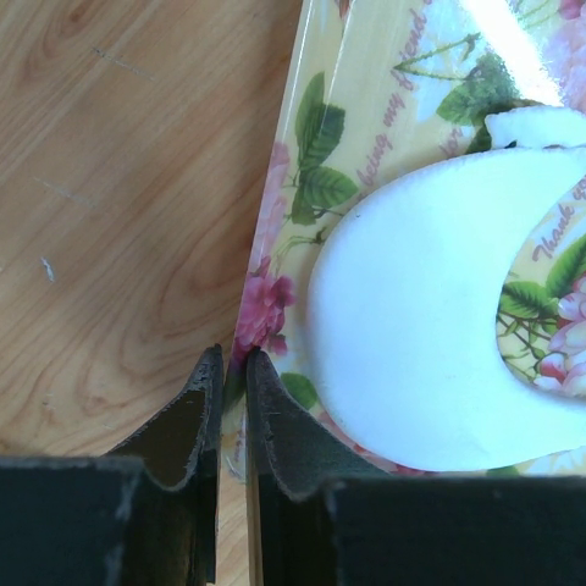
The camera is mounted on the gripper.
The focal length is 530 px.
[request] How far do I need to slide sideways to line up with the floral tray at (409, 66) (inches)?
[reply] Close to 1.5 in to the right.
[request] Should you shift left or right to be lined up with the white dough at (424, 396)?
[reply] From what I can see, right.
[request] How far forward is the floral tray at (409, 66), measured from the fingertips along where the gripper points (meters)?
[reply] About 0.035 m along the axis.
